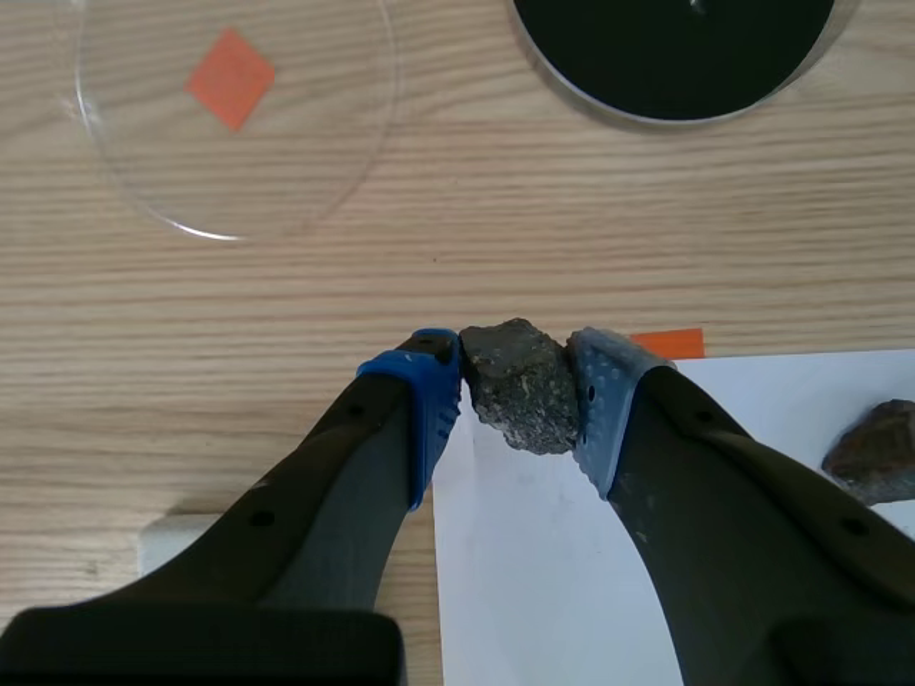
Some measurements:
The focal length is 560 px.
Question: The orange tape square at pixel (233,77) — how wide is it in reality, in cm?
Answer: 1.9

